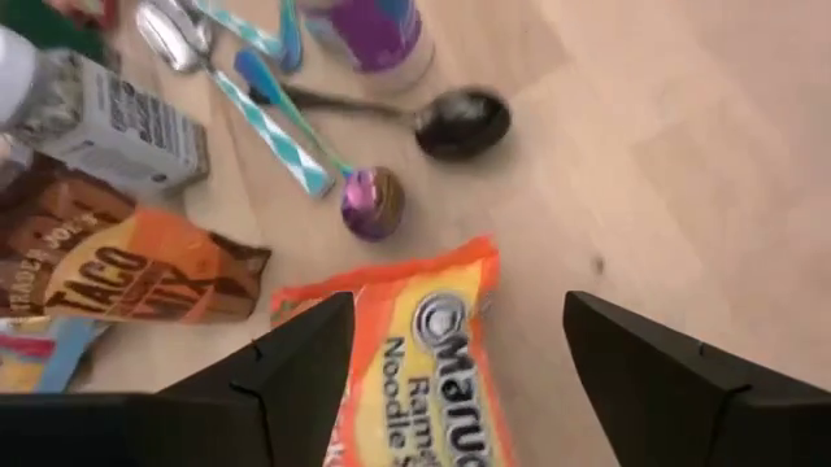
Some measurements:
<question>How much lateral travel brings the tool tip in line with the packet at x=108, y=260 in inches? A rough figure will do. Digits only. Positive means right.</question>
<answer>-5</answer>
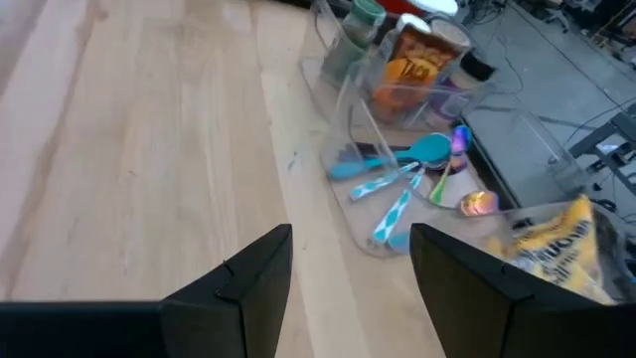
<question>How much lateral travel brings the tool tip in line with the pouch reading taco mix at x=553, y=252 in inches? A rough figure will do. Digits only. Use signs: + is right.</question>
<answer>+7</answer>
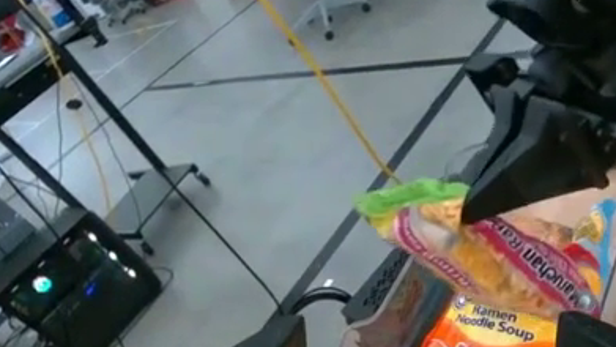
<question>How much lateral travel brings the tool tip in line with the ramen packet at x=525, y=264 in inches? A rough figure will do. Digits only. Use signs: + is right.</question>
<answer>+3</answer>
